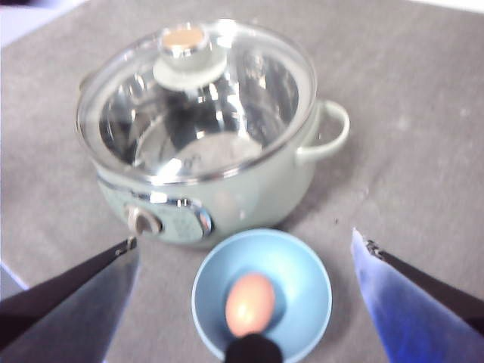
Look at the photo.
How deep is the lid located at (x=199, y=102) relative to the fingertips, in the gripper's pointing direction? Roughly is fine. Answer: 14 in.
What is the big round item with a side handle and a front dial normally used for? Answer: It is normally used for cooking food.
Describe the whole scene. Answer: A pale pot with a dial on its front stands on a greyish surface, with a round blue dish in front of it. A brownish, egg-shaped item lies in the dish, and dark gripper parts show along the bottom of the view.
Is the lid located at (x=199, y=102) leftwards compared to the claw? (Y/N) Answer: Y.
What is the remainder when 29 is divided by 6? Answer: The remainder is 5.
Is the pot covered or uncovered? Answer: The pot is covered with a clear lid.
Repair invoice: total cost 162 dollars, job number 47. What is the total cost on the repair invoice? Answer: 162 dollars
What is the forward (approach-axis) distance from the jaw tips to the egg located at (x=249, y=303)? Roughly is fine. Answer: 6 in.
